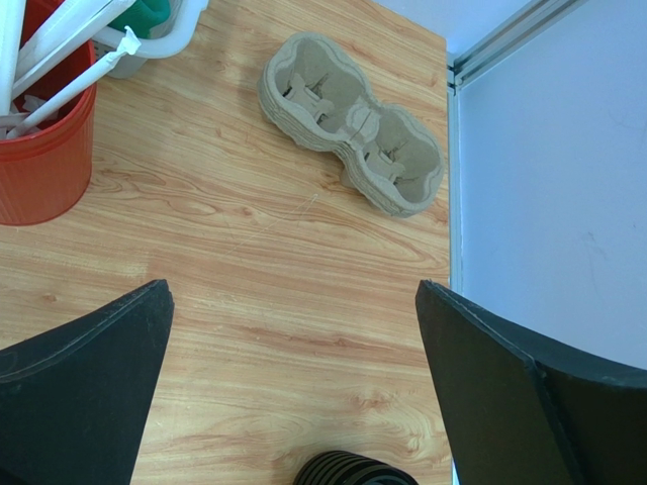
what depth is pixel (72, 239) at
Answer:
around 33.7 centimetres
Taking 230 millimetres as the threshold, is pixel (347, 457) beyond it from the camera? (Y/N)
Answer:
Y
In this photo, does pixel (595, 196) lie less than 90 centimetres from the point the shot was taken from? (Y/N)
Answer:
Y
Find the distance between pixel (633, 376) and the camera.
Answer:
around 7.2 centimetres
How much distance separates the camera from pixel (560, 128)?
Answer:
around 52.2 centimetres
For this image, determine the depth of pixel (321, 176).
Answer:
around 47.3 centimetres
